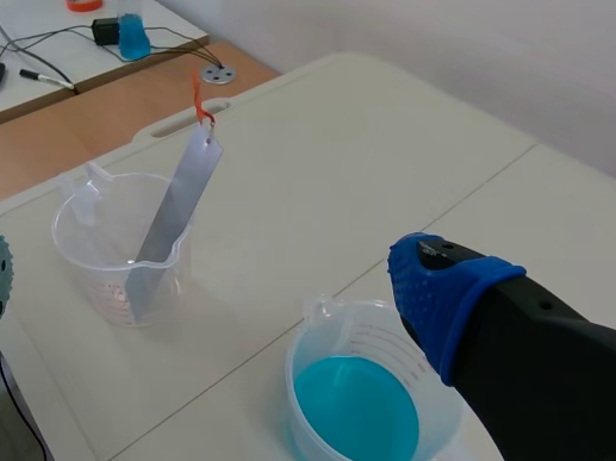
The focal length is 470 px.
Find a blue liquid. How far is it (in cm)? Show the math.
Location: (134, 42)
Edge pixels: (133, 14), (135, 58)
Apparent span = √((135 - 133)² + (58 - 14)²) = 44 px
True span ≈ 8.7 cm
Depth = focal length × true span / apparent span = 470 × 8.7 / 44 = 92.9 cm
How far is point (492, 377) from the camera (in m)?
0.08
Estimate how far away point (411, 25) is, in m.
0.70
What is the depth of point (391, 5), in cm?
71.1
